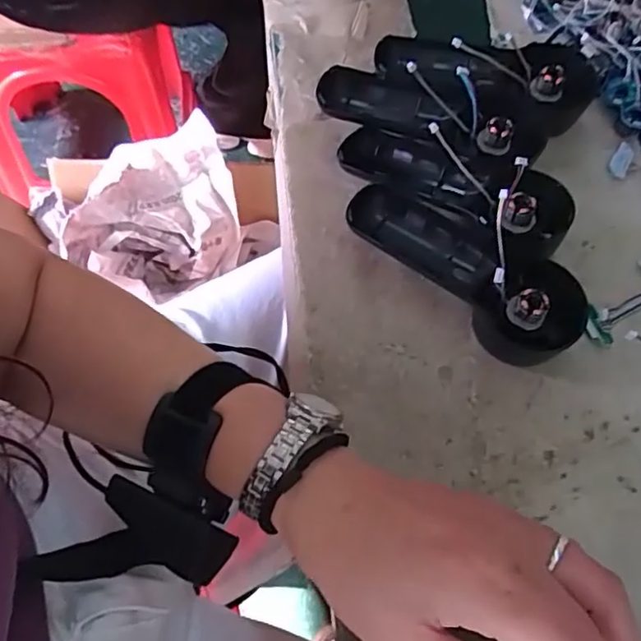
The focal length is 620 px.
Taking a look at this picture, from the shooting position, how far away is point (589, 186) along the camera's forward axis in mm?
428

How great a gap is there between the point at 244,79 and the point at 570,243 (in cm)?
89.6

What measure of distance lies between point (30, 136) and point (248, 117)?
48.5cm

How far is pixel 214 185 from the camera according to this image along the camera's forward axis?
87.2cm

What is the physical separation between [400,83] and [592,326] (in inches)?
8.00

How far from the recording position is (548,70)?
42.7cm

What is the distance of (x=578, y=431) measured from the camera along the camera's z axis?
1.174ft

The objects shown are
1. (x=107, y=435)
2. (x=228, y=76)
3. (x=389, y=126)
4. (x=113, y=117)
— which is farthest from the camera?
(x=113, y=117)

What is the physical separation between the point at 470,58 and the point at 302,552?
0.35 metres

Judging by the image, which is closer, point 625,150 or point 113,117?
point 625,150

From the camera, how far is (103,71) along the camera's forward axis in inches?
36.21

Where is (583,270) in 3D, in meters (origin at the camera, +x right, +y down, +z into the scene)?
(0.170, -0.032, 0.398)

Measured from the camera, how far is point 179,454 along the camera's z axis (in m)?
0.30

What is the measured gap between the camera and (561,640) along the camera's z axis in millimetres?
211

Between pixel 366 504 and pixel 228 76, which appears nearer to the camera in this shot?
pixel 366 504

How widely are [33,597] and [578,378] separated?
32.5 cm

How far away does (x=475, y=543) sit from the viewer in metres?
0.23

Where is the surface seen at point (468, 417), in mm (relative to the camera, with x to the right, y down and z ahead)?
(85, 56, 356)

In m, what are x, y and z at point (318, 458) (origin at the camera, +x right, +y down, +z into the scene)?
(-0.001, 0.062, 0.279)

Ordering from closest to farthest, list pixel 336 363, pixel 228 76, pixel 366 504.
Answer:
1. pixel 366 504
2. pixel 336 363
3. pixel 228 76

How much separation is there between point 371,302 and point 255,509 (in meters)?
0.15

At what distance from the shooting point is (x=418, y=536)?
24.1cm

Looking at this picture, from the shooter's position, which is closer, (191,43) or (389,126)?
(389,126)
